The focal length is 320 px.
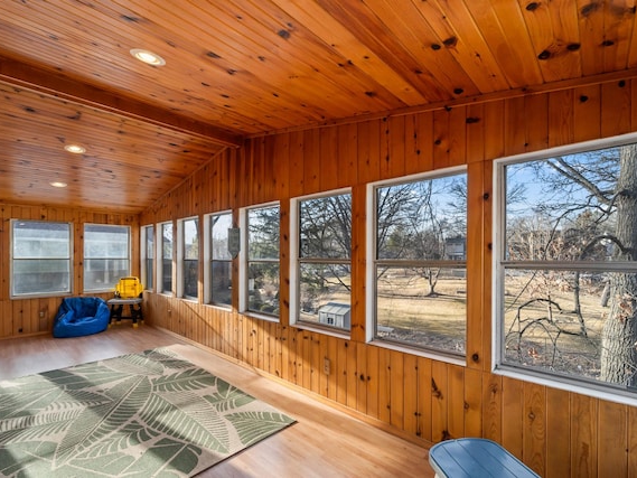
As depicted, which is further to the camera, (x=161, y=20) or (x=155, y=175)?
(x=155, y=175)

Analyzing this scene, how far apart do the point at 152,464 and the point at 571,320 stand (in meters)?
2.92

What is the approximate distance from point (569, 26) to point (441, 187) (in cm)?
122

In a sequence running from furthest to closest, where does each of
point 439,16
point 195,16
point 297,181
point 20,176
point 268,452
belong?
point 20,176, point 297,181, point 268,452, point 195,16, point 439,16

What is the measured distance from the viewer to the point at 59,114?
10.6 ft

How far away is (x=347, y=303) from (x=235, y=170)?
2412mm

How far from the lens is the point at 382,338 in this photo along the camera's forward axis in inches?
111

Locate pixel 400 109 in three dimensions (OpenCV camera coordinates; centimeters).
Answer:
(67, -106, 257)

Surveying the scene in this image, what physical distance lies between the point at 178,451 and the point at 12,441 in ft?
4.32

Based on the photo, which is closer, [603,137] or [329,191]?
[603,137]

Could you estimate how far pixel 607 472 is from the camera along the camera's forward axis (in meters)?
1.71

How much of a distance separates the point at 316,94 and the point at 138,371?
3.80 m

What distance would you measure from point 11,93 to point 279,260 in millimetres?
2841

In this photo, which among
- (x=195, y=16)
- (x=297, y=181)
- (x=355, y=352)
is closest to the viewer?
(x=195, y=16)

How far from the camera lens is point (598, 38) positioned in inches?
57.3

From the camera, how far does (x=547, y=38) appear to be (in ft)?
4.94

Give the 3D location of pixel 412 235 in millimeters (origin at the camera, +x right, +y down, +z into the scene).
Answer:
(795, -27, 2647)

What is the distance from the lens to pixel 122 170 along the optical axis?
188 inches

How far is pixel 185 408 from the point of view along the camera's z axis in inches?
118

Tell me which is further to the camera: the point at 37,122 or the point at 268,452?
the point at 37,122

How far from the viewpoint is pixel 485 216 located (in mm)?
2152

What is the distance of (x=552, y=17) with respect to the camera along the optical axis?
4.48 ft

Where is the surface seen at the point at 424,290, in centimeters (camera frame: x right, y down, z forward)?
(86, 42, 255)
